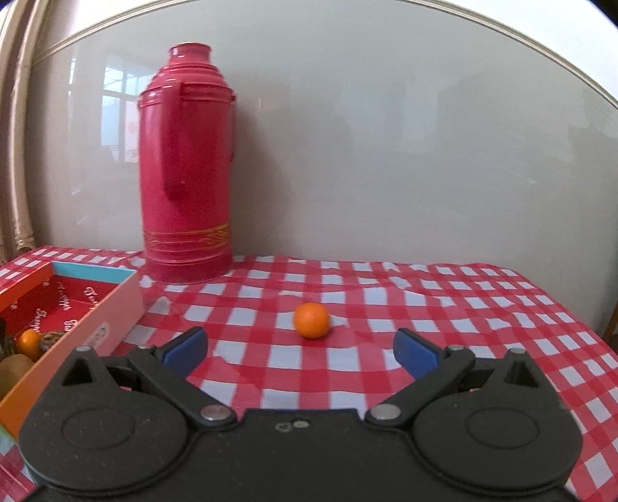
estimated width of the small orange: 39 millimeters
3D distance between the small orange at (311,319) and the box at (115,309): 204 millimeters
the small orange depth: 282 millimeters
